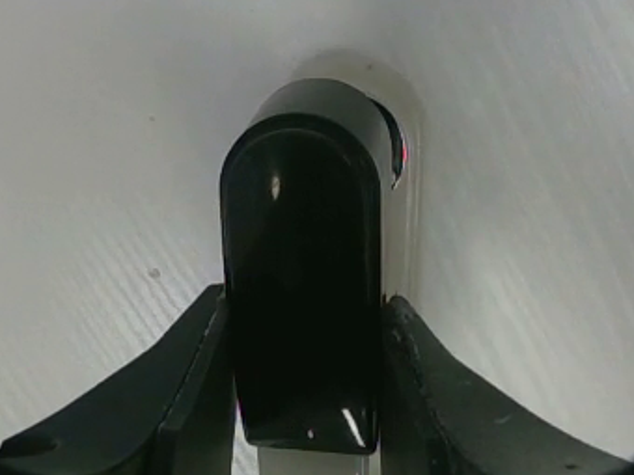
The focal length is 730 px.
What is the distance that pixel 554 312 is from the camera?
0.186 metres

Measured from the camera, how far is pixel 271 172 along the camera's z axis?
11.8 cm

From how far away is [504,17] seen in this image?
0.557ft

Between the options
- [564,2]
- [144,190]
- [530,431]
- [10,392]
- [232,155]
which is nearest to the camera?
[530,431]

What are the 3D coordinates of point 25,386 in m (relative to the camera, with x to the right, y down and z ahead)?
(-0.085, 0.043, 0.211)

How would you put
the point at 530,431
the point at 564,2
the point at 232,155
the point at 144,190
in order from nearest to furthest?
the point at 530,431 → the point at 232,155 → the point at 564,2 → the point at 144,190

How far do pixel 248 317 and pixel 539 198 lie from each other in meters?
0.087

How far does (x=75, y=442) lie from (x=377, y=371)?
6.7 cm

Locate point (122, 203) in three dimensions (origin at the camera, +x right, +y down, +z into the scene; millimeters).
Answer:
(-52, -9, 193)

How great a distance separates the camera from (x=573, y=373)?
7.44 inches

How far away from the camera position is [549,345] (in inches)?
7.40

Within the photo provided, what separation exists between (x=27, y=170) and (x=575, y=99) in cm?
14.2

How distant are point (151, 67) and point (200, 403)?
0.107 meters

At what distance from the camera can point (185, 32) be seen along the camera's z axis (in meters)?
0.180

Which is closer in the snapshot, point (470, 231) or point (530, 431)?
point (530, 431)

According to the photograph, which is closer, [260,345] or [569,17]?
[260,345]

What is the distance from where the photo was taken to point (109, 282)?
19.9 centimetres

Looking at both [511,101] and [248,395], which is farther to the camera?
[511,101]

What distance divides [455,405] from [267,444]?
0.194ft

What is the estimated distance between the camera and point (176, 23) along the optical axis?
179mm

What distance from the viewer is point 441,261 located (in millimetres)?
186

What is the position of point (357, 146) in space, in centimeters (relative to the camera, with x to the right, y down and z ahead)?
(0.6, -1.5, 11.6)

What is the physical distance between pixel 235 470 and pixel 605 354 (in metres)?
0.106
